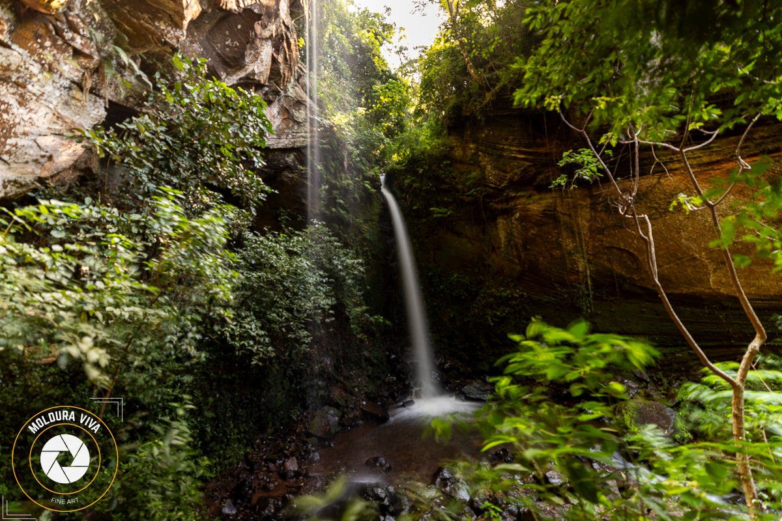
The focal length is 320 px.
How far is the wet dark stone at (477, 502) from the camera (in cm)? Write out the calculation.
Endpoints: (469, 506), (487, 493)
Actual size ≈ 29.4 cm
Size in pixels = √((487 - 469)² + (506 - 493)²) = 22 px
Distance = focal length · actual size / size in pixels = 320 · 29.4 / 22 = 427.6 cm
